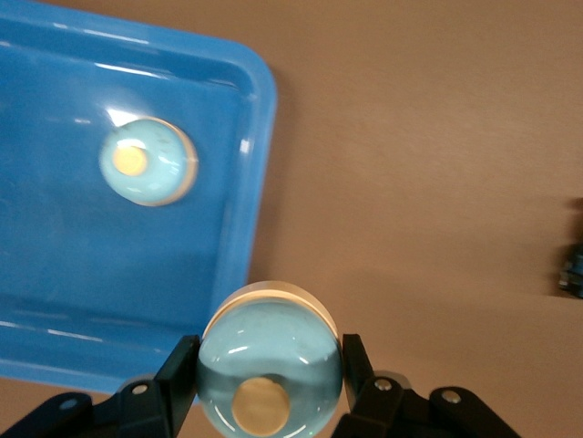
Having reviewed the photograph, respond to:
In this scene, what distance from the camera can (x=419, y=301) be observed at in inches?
11.12

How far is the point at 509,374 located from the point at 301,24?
0.325 m

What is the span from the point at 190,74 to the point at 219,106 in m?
0.029

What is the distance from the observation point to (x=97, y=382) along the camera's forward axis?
0.871 ft

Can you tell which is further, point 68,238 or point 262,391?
point 68,238

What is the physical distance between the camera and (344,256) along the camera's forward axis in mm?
277

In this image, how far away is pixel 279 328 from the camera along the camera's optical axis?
128 mm

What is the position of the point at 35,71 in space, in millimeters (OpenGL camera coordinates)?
(-190, 109, -257)

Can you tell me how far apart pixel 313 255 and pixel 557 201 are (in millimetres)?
196

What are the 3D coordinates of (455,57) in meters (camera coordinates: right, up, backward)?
(0.121, 0.122, -0.260)

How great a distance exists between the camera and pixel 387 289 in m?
0.281

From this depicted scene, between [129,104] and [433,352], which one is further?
[433,352]

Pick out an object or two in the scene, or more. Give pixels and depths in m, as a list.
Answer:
- pale blue bell [269,366]: 0.122 m

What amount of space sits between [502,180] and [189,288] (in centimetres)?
25.9

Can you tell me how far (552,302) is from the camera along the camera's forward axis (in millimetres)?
283

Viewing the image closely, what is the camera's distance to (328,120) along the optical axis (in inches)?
10.43

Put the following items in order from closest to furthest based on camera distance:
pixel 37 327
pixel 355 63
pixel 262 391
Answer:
1. pixel 262 391
2. pixel 355 63
3. pixel 37 327

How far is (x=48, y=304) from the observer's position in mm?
280
